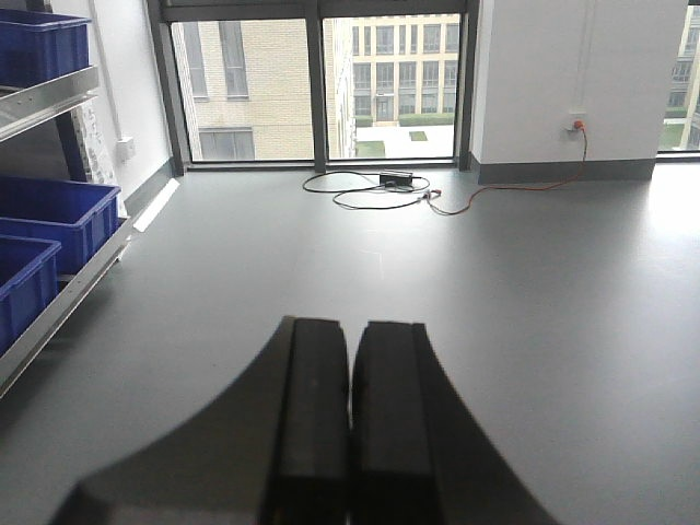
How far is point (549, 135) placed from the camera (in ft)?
9.193

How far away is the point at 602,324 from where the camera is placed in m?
1.685

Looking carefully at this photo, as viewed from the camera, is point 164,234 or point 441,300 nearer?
point 441,300

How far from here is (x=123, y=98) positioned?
2.533m

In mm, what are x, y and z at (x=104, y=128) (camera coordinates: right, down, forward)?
(-1022, -484, 2391)

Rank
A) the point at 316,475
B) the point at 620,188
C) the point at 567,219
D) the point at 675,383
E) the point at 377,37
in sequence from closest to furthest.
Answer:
the point at 316,475 → the point at 675,383 → the point at 567,219 → the point at 620,188 → the point at 377,37

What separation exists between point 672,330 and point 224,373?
1338 mm

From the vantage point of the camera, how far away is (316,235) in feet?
7.686

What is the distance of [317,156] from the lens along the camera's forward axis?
3125 millimetres

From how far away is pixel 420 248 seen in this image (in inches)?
85.93

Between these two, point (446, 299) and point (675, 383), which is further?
point (446, 299)

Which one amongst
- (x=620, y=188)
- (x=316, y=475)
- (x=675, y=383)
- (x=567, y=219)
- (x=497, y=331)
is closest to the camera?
(x=316, y=475)

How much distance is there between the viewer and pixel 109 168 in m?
2.298

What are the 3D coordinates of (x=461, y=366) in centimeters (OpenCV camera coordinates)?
(35.1, 36.5, 153.3)

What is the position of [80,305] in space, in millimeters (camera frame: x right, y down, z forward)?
(-937, 246, 1987)

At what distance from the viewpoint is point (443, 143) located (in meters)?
3.236

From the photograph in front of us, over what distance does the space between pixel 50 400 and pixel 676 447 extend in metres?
1.618

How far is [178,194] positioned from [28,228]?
1150 mm

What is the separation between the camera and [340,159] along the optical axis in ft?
10.523

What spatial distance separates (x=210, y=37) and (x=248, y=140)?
26.00 inches

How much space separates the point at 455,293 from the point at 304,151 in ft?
5.506

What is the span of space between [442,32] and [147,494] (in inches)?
131.48

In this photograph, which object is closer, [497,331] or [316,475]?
[316,475]
